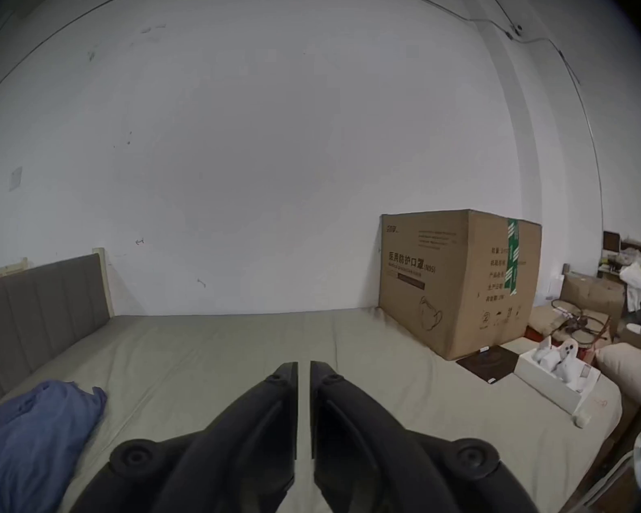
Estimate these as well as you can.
(1) Between the surface at (214, 201) and the surface at (368, 443), which is nearer the lens?
Solution: surface at (368, 443)
(2) Between the surface at (442, 144) and the surface at (480, 250), which is nearer the lens?
Solution: surface at (480, 250)
(3) Between the surface at (194, 423) and the surface at (220, 316), which is nearer the lens?
Solution: surface at (194, 423)
(4) What distance separates the surface at (139, 257) from the camera, in m? Leave out the unit.
Solution: 0.926
